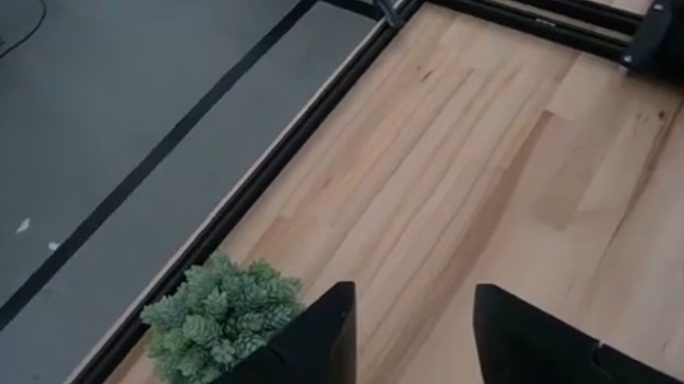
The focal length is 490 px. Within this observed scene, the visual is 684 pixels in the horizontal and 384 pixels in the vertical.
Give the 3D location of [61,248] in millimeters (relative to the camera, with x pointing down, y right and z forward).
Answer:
(200, -972, 1741)

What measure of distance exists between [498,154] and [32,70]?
2.351 metres

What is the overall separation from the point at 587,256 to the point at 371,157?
11.34 inches

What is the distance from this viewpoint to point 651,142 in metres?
0.590

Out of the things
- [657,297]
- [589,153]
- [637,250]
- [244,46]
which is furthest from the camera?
[244,46]

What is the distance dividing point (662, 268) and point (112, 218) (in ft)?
5.622

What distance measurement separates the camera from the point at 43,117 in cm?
211.7

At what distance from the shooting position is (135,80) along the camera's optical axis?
2.136 meters

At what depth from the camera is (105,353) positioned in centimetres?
54.9

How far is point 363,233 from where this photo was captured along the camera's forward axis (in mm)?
583

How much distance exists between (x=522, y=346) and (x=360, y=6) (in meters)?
2.226

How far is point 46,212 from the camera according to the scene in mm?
1839

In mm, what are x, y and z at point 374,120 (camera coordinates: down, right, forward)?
(-98, 46, 683)

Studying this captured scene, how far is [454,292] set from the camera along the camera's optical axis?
0.521 metres

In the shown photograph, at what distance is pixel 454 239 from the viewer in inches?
21.97

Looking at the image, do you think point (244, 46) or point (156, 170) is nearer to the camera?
point (156, 170)

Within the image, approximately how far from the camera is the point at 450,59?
0.722 m

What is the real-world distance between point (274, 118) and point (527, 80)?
4.322ft

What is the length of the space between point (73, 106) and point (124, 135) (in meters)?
0.331

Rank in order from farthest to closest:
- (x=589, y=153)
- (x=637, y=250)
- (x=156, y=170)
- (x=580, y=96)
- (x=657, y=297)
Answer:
(x=156, y=170)
(x=580, y=96)
(x=589, y=153)
(x=637, y=250)
(x=657, y=297)

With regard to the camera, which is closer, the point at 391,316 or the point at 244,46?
the point at 391,316

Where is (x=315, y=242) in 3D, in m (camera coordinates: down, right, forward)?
(0.061, -0.031, 0.587)

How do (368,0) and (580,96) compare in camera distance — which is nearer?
(580,96)
